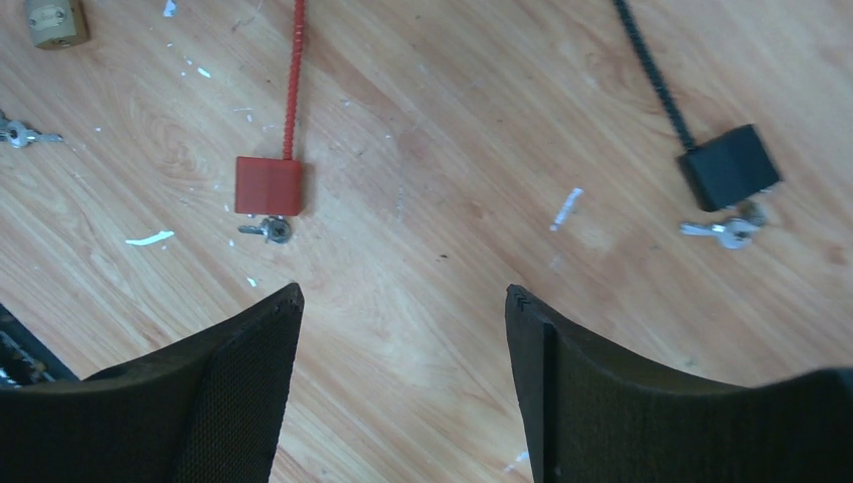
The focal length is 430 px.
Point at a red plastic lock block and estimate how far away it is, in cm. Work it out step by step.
Pixel: (268, 193)
Edge pixels: (236, 185), (300, 187)
Apparent size = sqrt((300 - 236)^2 + (187 - 185)^2) = 64 px
True size: about 3.4 cm
Distance = focal length * true size / apparent size = 430 * 3.4 / 64 = 22.8 cm
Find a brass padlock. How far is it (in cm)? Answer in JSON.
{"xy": [48, 37], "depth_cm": 24.9}
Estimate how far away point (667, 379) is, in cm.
7.1
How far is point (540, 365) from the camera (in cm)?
10.6
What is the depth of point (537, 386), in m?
0.109
